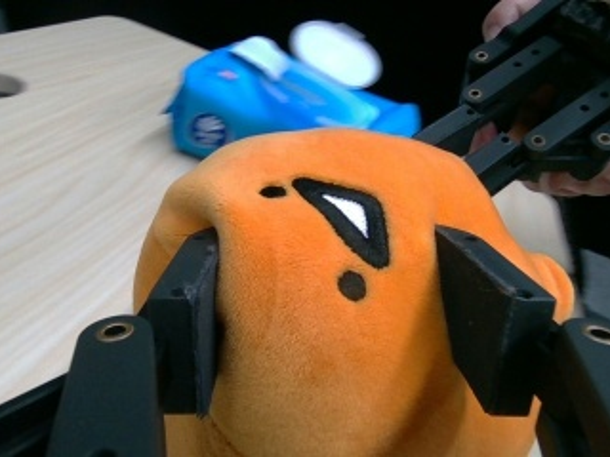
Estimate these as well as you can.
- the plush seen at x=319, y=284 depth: 84 millimetres.
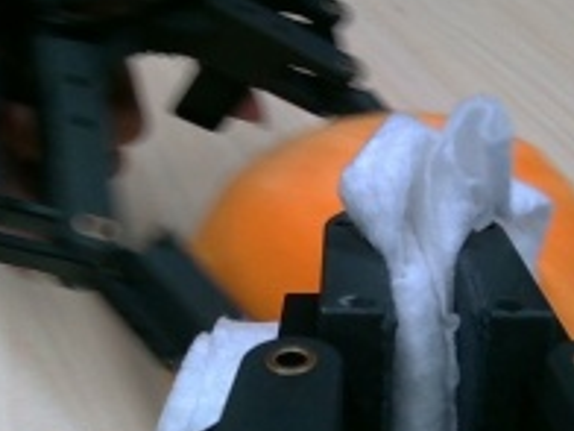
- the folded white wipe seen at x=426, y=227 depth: 87 millimetres.
